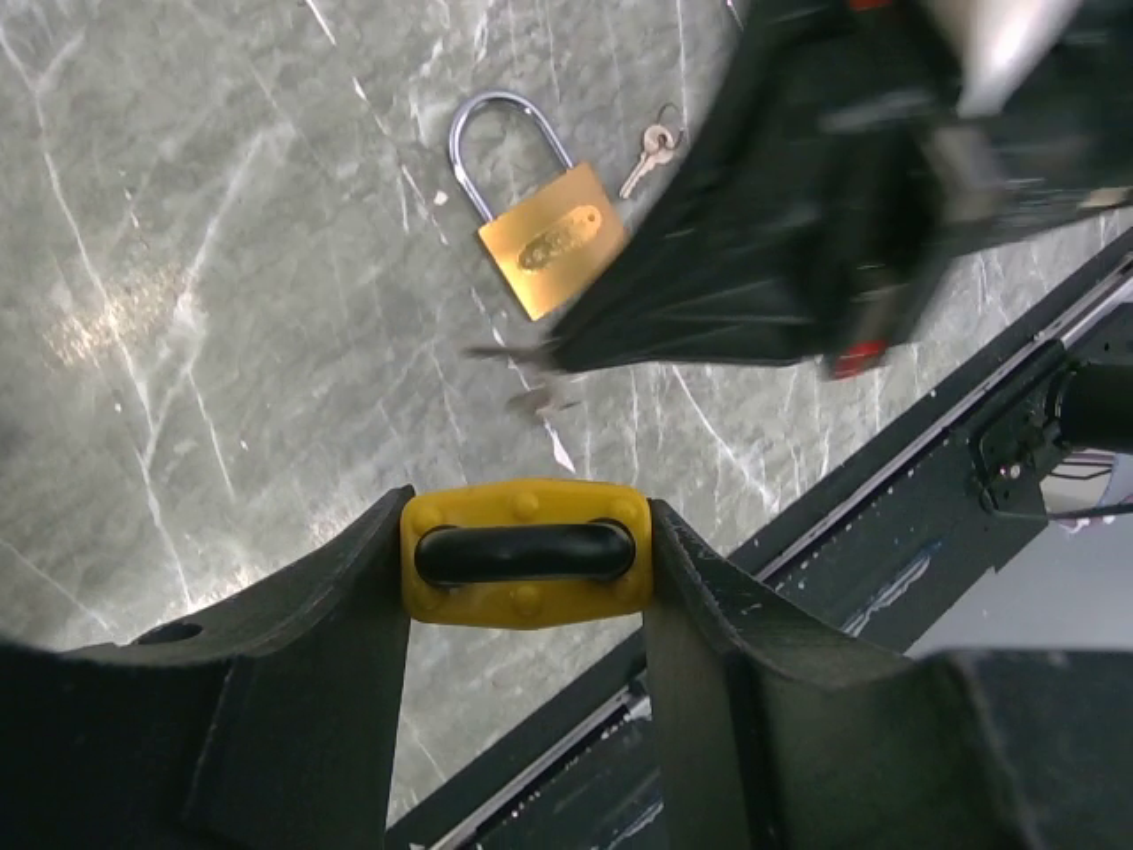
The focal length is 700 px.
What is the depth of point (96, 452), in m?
0.281
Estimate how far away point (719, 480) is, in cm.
40.8
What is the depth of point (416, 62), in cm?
31.0
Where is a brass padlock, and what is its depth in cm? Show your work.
Position in the image: (553, 243)
Edges: (485, 220), (573, 165)
Span in pixels = sqrt((573 - 485)**2 + (220 - 165)**2) = 104 px
True span ~ 5.0 cm
Depth = focal length * true span / span in pixels = 700 * 5.0 / 104 = 33.7 cm
